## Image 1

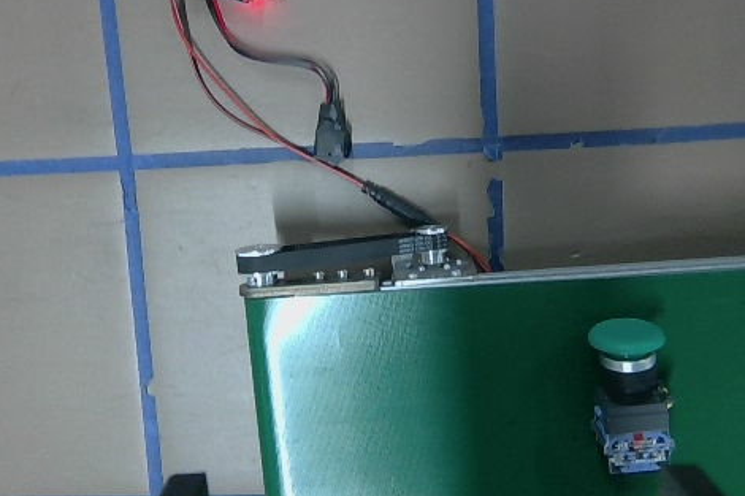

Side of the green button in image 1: right.
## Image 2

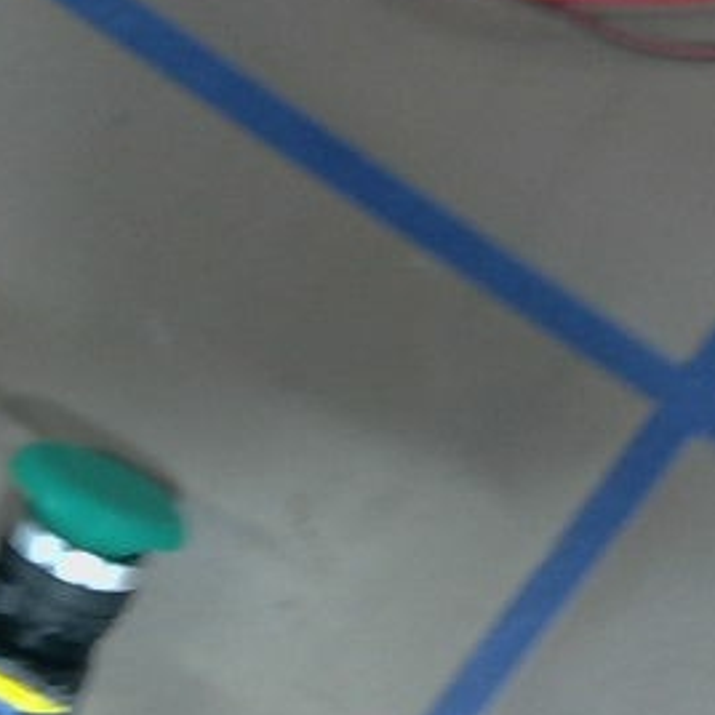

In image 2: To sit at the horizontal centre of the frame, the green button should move right.
